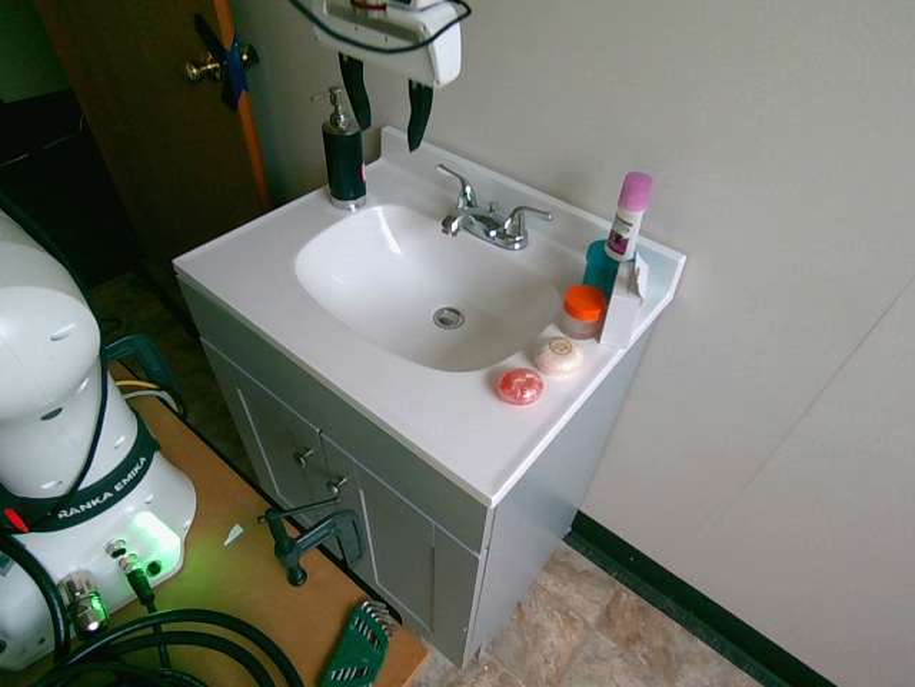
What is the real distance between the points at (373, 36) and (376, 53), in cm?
1.9
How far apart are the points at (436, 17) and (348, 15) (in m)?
0.135
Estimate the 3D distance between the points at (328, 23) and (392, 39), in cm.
10.2
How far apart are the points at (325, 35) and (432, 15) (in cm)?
18.5
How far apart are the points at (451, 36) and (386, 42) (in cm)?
8.5
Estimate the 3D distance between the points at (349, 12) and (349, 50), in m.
0.046
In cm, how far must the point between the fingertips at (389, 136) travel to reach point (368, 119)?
4.1
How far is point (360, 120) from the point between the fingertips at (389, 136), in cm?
4.6
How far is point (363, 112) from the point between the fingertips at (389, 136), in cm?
4.7
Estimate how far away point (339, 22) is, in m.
0.711
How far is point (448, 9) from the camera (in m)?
0.639
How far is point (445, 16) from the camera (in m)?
0.641
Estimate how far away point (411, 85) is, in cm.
71.2
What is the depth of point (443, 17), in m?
0.641
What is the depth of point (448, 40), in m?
0.654
